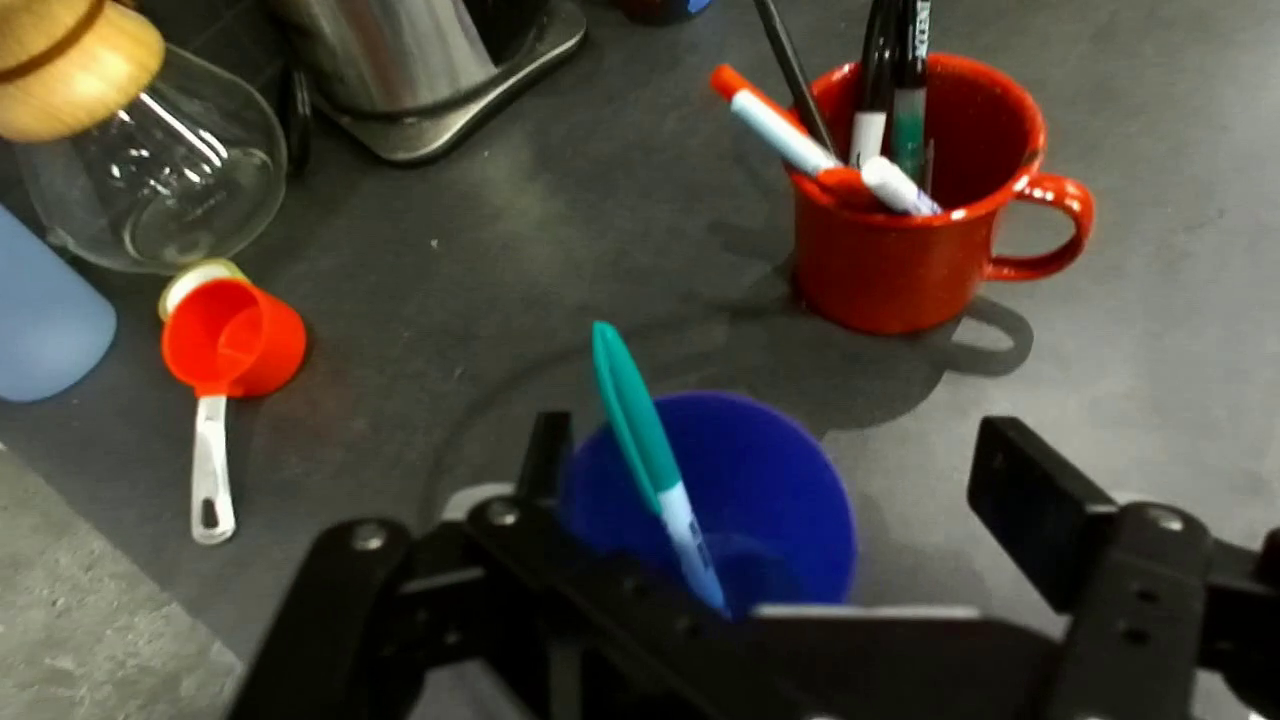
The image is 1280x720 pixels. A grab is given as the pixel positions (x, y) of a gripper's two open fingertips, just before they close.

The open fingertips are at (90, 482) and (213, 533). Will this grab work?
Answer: No

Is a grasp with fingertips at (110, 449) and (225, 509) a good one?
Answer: No

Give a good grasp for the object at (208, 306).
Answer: [[184, 398], [317, 367]]

